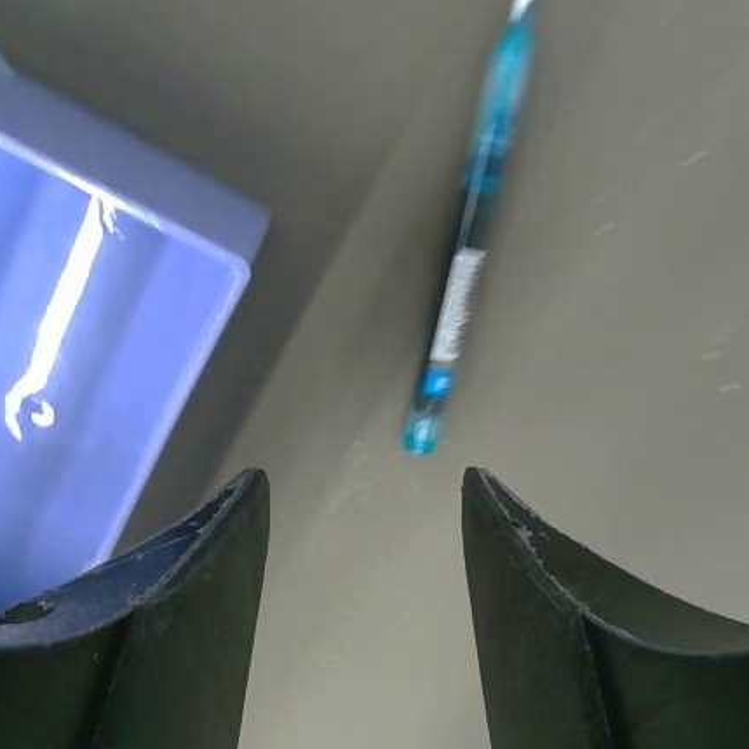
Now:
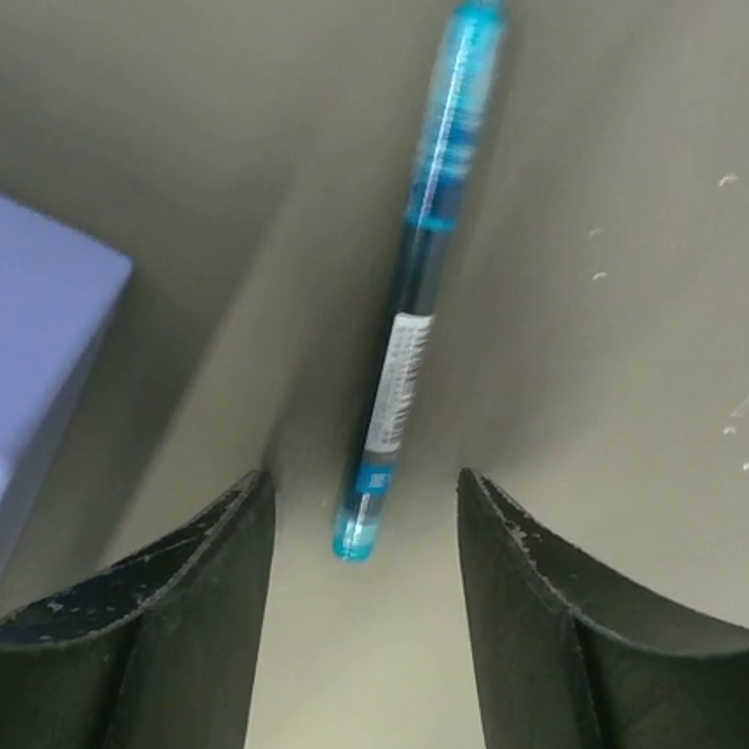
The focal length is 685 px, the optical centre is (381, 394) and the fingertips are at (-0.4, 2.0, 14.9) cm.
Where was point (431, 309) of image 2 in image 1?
[483, 247]
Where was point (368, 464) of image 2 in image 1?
[433, 370]
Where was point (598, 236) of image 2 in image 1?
[602, 199]
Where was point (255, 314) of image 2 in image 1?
[354, 251]
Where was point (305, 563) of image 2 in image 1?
[381, 458]
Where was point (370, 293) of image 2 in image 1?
[437, 237]
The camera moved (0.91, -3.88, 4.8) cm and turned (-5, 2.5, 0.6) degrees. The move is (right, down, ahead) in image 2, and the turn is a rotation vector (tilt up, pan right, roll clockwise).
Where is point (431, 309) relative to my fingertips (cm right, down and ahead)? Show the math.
Match in image 1: (483, 247)
Lens distortion: small
Without the rotation = (483, 247) rotated by (5, -2.5, -0.6) degrees = (453, 183)
Parallax in y = 183 - 309 = -126 px
Pixels from centre = 183 - 394 = -211 px
Depth = (focal length * move down - pixels from centre * move ahead) / parallax = (685 * (-3.88) - (-211) * 4.8) / (-126) = (-2657.8 - (-1012.8)) / (-126) = -1645 / (-126) = 13.1 cm
Right of the camera = (x - centre x) * depth / focal length = (431 - 381) * 13.1 / 685 = 1.0 cm
Down from the camera = (y - centre y) * depth / focal length = (309 - 394) * 13.1 / 685 = -1.6 cm
From the fingertips = (right, down, depth) - fingertips = (1.0, -1.6, 13.1) - (-0.4, 2.0, 14.9) = (1.4, -3.6, -1.8) cm
Would closing now pinch that exact spot? no
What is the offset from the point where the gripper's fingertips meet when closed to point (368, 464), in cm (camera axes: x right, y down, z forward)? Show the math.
Match in image 1: (433, 370)
Lens distortion: small
Without the rotation = (433, 370) rotated by (5, -2.5, -0.6) degrees = (403, 310)
Parallax in y = 310 - 464 = -154 px
Pixels from centre = 310 - 394 = -84 px
Depth = (focal length * move down - pixels from centre * move ahead) / parallax = (685 * (-3.88) - (-84) * 4.8) / (-154) = (-2657.8 - (-403.2)) / (-154) = -2254.6 / (-154) = 14.6 cm
Right of the camera = (x - centre x) * depth / focal length = (368 - 381) * 14.6 / 685 = -0.3 cm
Down from the camera = (y - centre y) * depth / focal length = (464 - 394) * 14.6 / 685 = 1.5 cm
From the fingertips = (right, down, depth) - fingertips = (-0.3, 1.5, 14.6) - (-0.4, 2.0, 14.9) = (0.1, -0.5, -0.3) cm
Would closing now pinch that exact spot? yes
